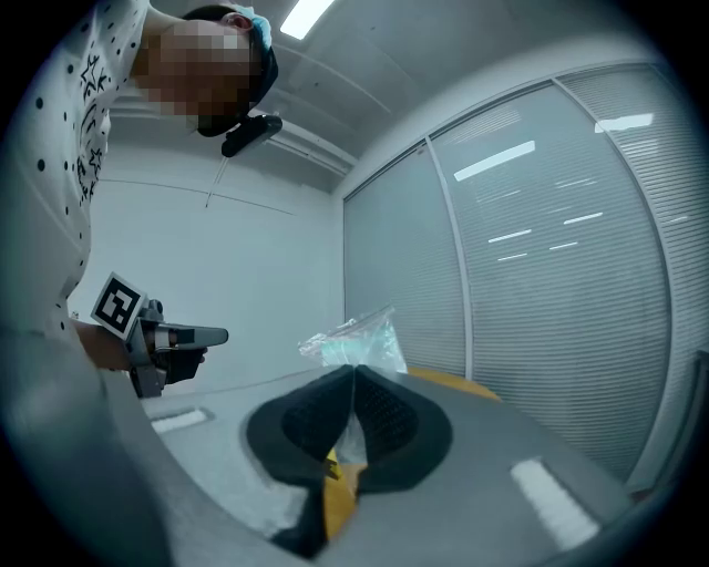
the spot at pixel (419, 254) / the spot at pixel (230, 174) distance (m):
1.99
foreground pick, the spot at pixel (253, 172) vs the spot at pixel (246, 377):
spot at pixel (246, 377)
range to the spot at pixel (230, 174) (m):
1.33
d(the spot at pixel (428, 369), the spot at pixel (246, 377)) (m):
1.40
